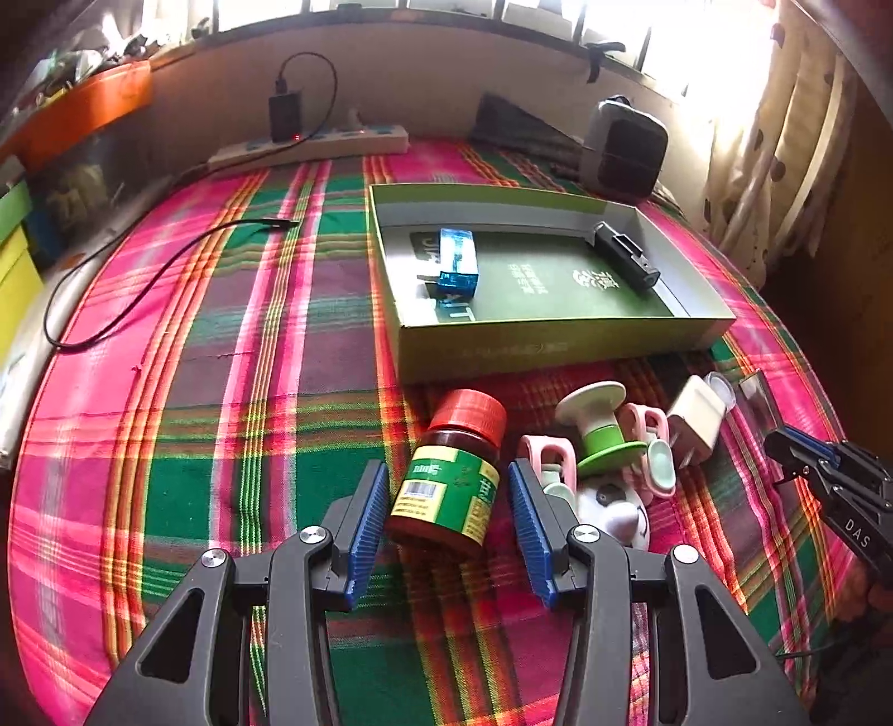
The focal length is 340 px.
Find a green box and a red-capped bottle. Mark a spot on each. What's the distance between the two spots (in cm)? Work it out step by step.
Green box: at (547, 303), depth ≈ 20.1 cm
Red-capped bottle: at (447, 490), depth ≈ 10.0 cm
Gap across the image ≈ 10.1 cm
Depth gap = 20.1 - 10.0 = 10.1 cm
Distance = √(gap across the image² + depth gap²) = √(10.1² + 10.1²) = 14.3 cm
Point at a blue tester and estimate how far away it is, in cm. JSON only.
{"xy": [457, 278], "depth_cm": 18.4}
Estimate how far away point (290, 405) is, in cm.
14.1
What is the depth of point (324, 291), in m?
0.187
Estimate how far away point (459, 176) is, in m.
0.320
